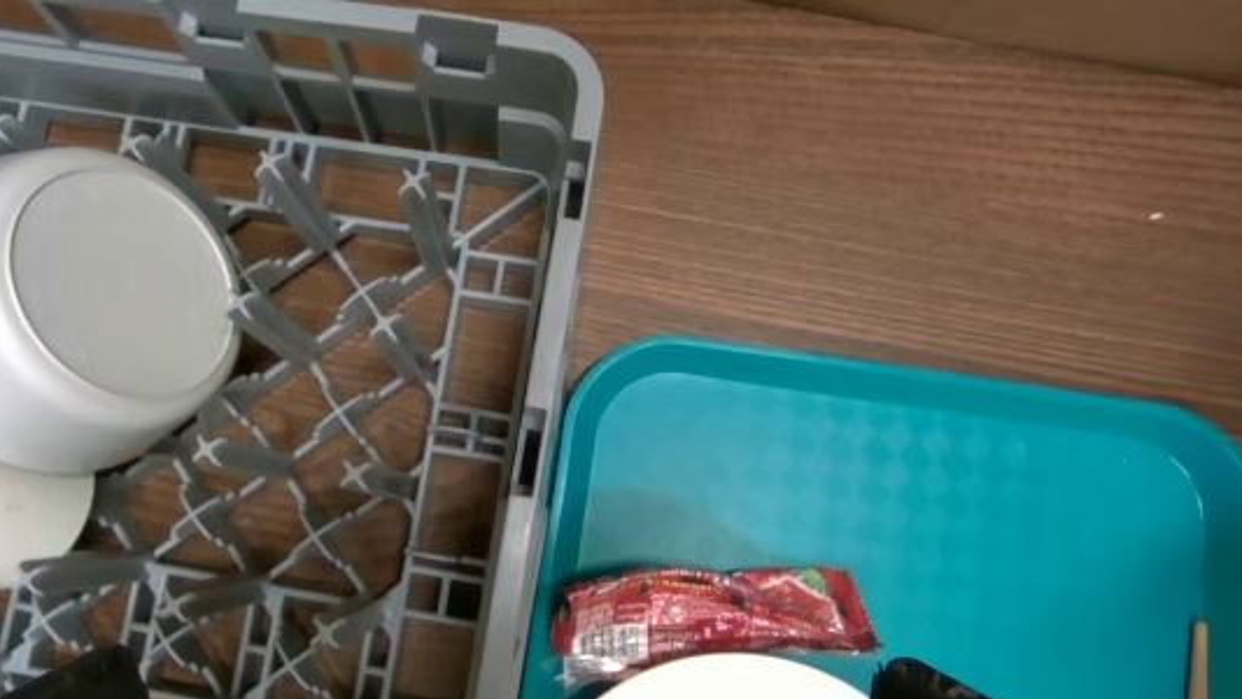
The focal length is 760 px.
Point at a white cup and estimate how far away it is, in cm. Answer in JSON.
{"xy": [50, 276], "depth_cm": 23.6}
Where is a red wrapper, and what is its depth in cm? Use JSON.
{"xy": [639, 618], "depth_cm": 31.4}
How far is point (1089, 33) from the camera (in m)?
0.353
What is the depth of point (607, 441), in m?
0.348
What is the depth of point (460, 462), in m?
0.335
